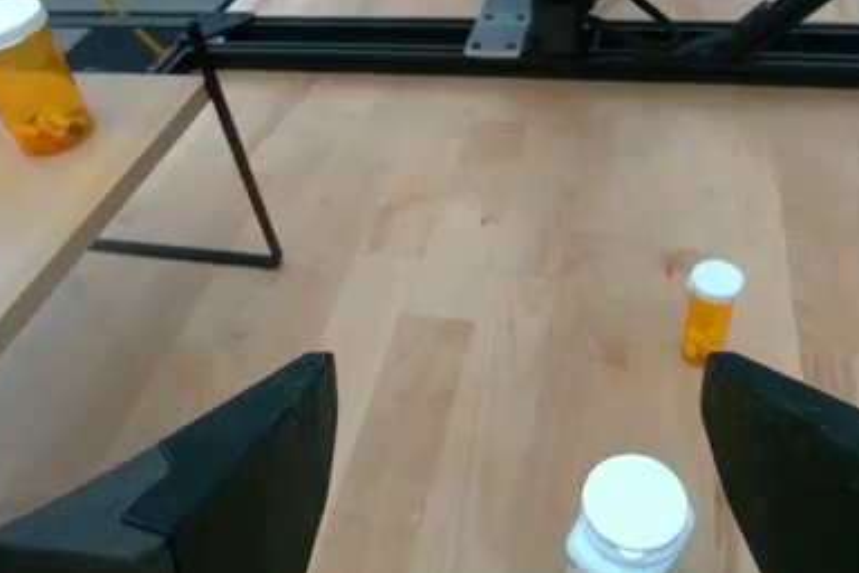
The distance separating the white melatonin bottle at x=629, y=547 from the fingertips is one hundred seventy-nine millimetres.
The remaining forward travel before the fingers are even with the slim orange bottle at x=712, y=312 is two hundred forty-seven millimetres.
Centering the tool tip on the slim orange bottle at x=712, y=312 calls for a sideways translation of one hundred twenty-four millimetres right.
